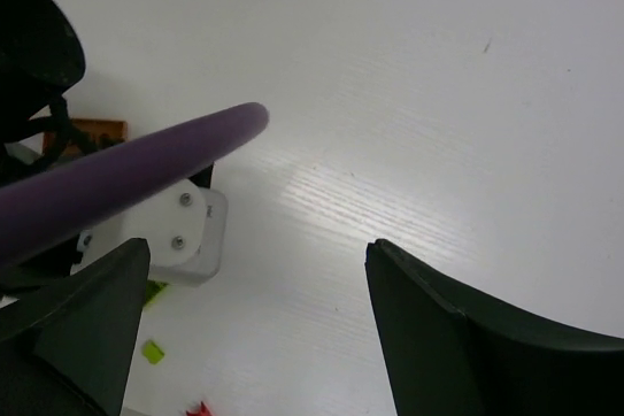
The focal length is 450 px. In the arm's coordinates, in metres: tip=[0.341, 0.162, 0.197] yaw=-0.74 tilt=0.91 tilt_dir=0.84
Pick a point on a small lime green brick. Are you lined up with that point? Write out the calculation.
Small lime green brick: pixel (153, 352)
Spot straight below the gripper: (262, 221)
Offset right in the picture ~ -0.086 m
Offset up in the picture ~ -0.102 m
Picture right, in the arm's axes = (cos(yaw), sin(yaw)) = (cos(-0.74), sin(-0.74)) = (0.738, -0.674)
Picture up, in the arm's axes = (-sin(yaw), cos(yaw)) = (0.674, 0.738)
Move = offset right * picture right + offset up * picture up = -0.086 * (0.738, -0.674) + (-0.102) * (0.674, 0.738) = (-0.132, -0.017) m
Goal = tip + move = (0.341, 0.162) + (-0.132, -0.017) = (0.209, 0.145) m
Length of the move = sqrt((-0.132)**2 + (-0.017)**2) = 0.133 m
Lined up (within 0.02 m)? 0.133 >= 0.02, so no
